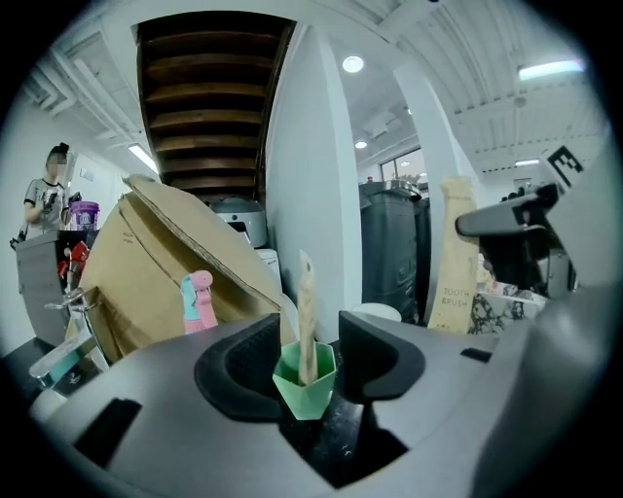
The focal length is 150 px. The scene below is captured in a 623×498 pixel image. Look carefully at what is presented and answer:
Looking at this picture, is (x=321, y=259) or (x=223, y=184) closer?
(x=321, y=259)

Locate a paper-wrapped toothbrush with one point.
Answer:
(306, 317)

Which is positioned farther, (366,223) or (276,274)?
(276,274)

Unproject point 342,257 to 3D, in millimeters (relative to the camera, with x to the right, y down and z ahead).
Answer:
(123, 48, 549)

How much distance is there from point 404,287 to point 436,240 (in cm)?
46.3

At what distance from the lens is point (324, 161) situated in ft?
1.950

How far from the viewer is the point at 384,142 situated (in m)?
5.106

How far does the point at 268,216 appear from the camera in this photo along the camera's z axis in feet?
6.767

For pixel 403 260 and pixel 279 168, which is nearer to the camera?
pixel 403 260

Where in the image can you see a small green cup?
(304, 385)

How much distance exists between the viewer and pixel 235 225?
3.446 feet

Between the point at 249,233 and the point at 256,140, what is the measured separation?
1109 mm

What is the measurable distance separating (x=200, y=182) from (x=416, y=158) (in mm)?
6918

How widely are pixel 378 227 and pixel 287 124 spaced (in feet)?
3.641

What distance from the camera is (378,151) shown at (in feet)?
18.407

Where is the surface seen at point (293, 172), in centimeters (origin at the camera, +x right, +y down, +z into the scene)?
(-11.5, -50.8, 96.4)

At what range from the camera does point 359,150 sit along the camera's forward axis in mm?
6102

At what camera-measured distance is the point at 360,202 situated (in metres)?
0.722

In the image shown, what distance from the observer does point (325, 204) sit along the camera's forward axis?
626 millimetres
